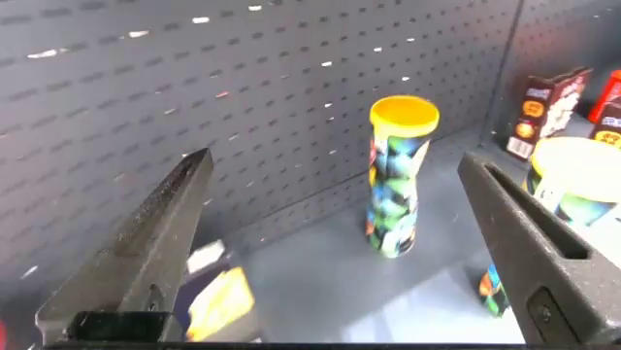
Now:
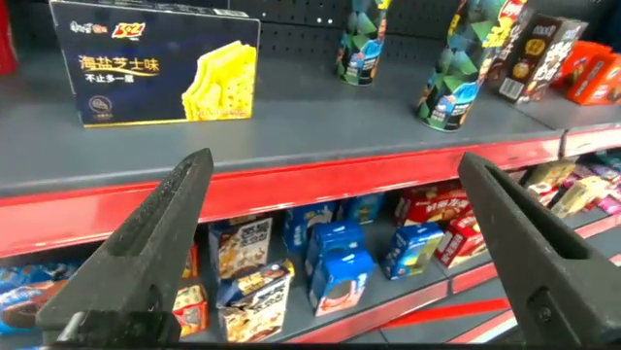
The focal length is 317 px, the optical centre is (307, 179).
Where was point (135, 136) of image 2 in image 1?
out of view
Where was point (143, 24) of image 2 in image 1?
out of view
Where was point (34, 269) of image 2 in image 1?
out of view
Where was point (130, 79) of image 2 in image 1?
out of view
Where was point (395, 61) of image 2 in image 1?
[430, 171]
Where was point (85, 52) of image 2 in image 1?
out of view
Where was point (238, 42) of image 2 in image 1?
out of view
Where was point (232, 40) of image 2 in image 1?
out of view
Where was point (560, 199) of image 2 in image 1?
out of view
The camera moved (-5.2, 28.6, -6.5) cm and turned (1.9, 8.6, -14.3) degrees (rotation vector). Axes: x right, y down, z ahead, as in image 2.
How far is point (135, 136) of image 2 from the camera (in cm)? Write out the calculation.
In image 1: out of view, so can't triangulate
Depth by eye ≈ 27.3 cm
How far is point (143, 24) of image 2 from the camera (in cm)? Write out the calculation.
In image 1: out of view, so can't triangulate
Depth by eye ≈ 24.8 cm
